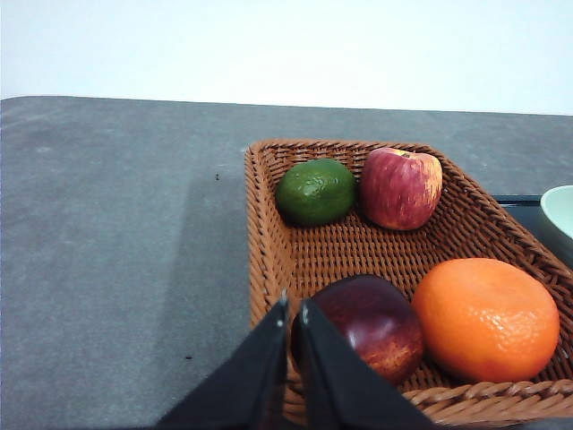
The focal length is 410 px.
**Camera-to-green fruit near (315, 190) range (millimeters)? Roughly is fine. Digits only.**
339

**From this photo, how wide is the green fruit near (315, 190) (millimeters)? Roughly is fine. Digits only.**
73

**Looking at this photo, what's the depth of the orange fruit near (485, 317) (millimeters)? Roughly is fine. Digits only.**
211

